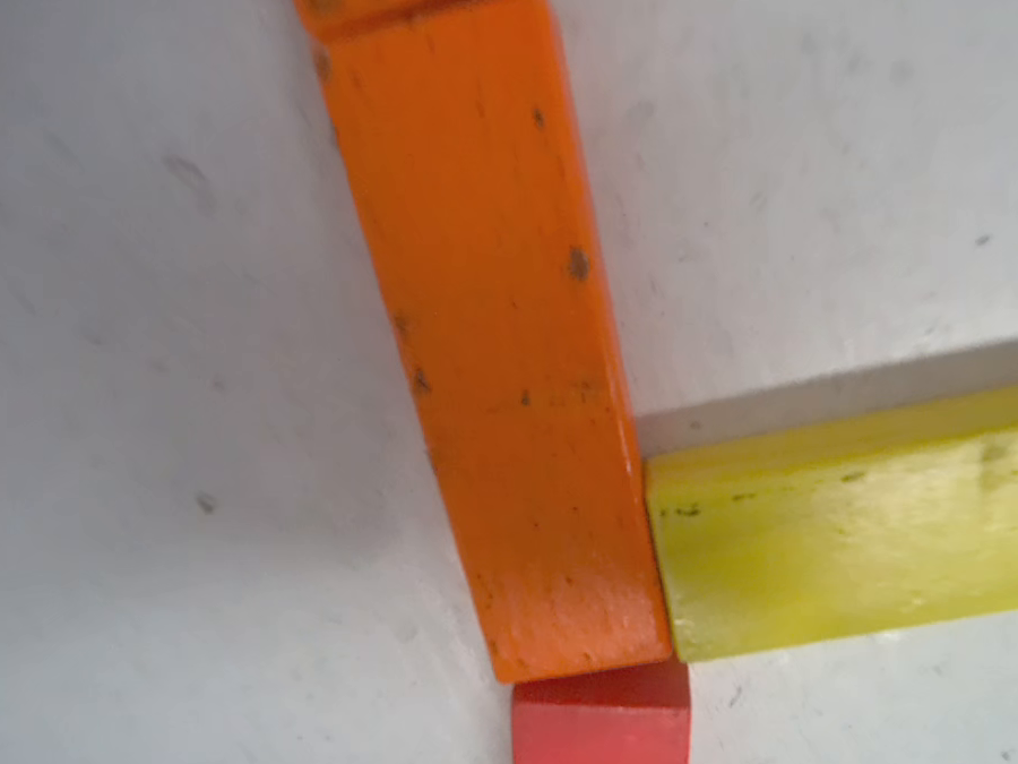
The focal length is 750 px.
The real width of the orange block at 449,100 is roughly 28 mm.
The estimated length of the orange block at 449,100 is 88 mm.
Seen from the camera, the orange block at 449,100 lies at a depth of 90 mm.
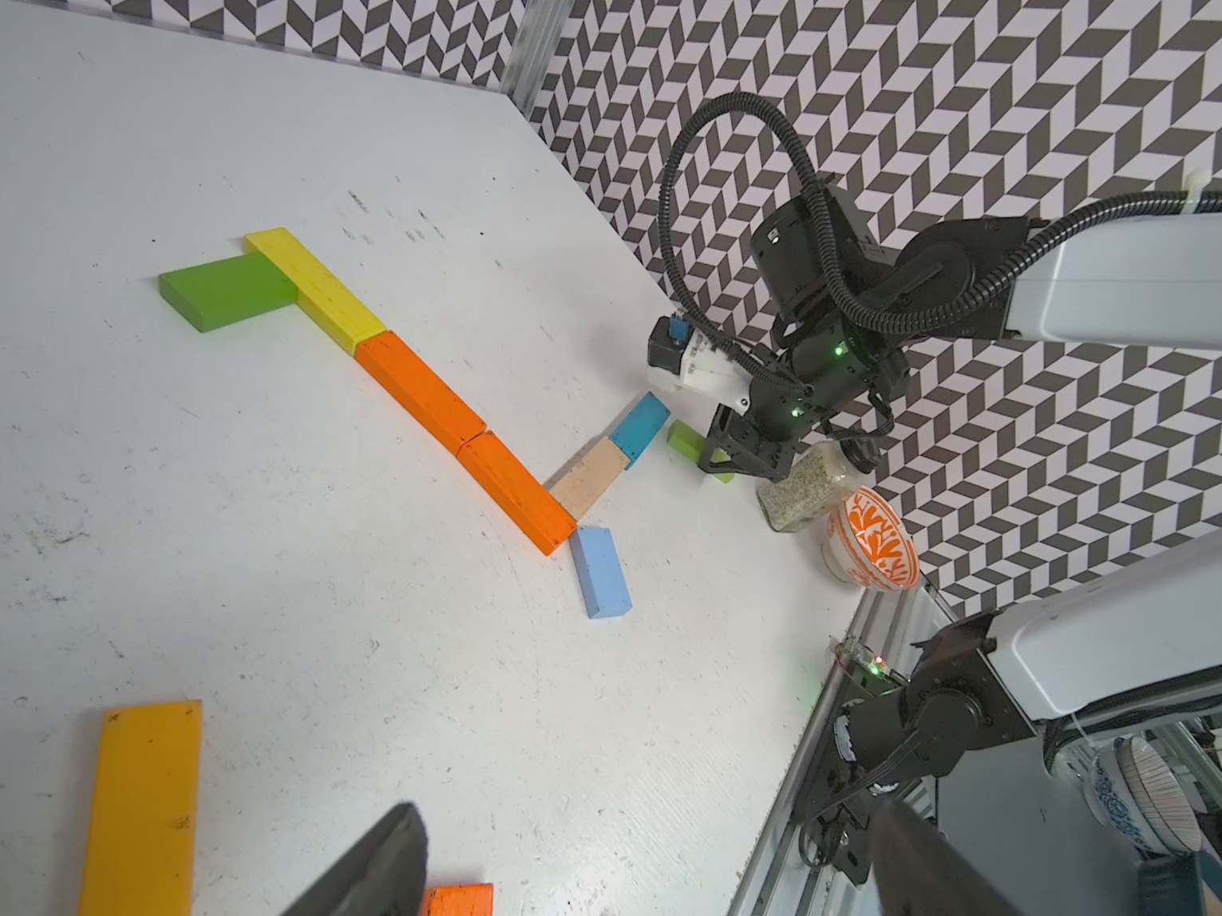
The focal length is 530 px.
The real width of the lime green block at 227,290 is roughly 38 mm.
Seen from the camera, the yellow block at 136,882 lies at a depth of 187 mm.
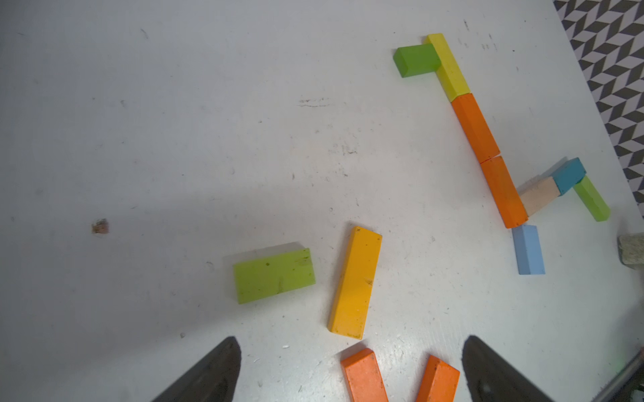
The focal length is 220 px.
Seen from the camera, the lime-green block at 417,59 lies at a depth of 286 mm.
